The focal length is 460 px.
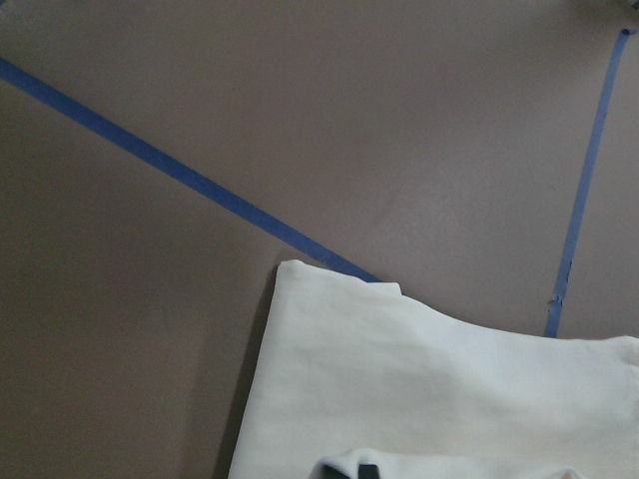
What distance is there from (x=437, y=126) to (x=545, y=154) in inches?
3.83

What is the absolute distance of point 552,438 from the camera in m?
0.294

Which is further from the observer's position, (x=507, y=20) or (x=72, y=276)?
(x=507, y=20)

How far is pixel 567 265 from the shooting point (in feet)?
1.116

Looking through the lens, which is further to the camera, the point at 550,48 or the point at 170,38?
the point at 550,48

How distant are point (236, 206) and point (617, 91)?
1.186 ft

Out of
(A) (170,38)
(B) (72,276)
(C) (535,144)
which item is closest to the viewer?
(B) (72,276)

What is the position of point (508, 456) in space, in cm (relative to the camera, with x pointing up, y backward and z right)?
(-13.0, -28.1, 11.4)

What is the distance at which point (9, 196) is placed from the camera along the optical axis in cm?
23.2

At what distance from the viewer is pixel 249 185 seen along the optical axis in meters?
0.275

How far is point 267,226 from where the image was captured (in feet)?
0.894

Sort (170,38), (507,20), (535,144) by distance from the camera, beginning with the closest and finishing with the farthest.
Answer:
(170,38) → (535,144) → (507,20)

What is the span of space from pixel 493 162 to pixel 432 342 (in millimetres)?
146

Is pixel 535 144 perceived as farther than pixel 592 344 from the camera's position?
Yes

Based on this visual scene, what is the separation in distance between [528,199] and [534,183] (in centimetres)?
1.6

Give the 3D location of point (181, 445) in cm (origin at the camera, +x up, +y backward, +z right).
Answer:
(-10.0, -22.9, -6.8)

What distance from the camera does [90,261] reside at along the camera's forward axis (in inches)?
9.33

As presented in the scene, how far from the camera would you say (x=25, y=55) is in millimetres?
252

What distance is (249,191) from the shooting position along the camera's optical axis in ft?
0.900

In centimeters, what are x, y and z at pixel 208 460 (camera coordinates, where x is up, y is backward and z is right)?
(-10.9, -23.1, -5.6)

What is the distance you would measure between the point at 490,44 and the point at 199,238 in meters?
0.282

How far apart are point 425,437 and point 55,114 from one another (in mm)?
274

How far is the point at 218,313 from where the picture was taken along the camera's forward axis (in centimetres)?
25.1
